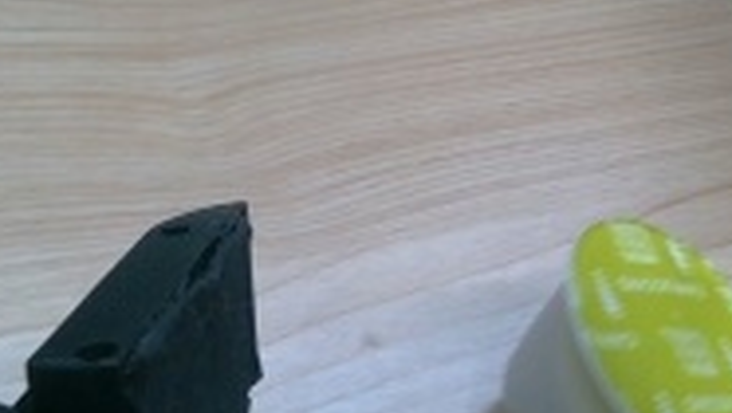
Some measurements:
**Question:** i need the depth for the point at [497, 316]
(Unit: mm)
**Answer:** 173 millimetres from the camera.

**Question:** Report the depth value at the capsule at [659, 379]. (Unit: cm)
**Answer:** It's about 12.2 centimetres away.

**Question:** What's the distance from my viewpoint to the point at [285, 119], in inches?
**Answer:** Close to 7.8 inches.

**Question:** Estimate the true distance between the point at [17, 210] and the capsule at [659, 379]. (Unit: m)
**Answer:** They're about 0.125 metres apart.

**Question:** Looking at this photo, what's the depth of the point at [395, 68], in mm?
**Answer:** That's 212 millimetres.

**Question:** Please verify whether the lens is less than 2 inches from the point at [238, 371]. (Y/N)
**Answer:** N

